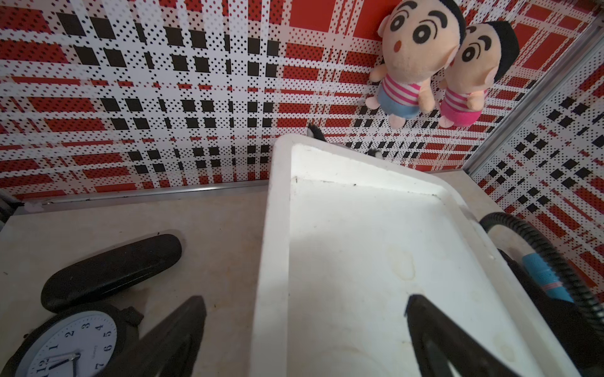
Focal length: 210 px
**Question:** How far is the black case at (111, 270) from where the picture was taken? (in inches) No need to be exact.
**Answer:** Around 11 in.

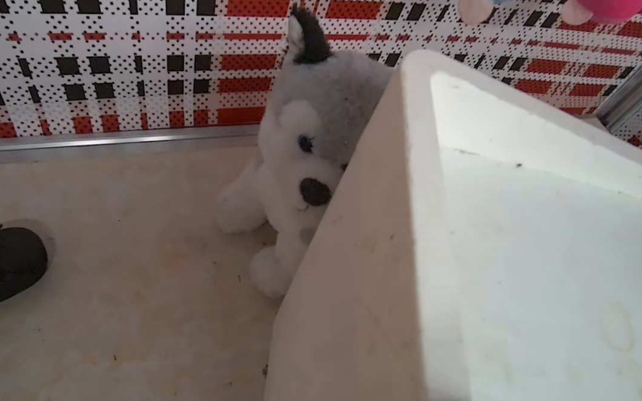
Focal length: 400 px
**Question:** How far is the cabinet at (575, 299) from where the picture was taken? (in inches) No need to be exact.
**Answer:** Around 7 in.

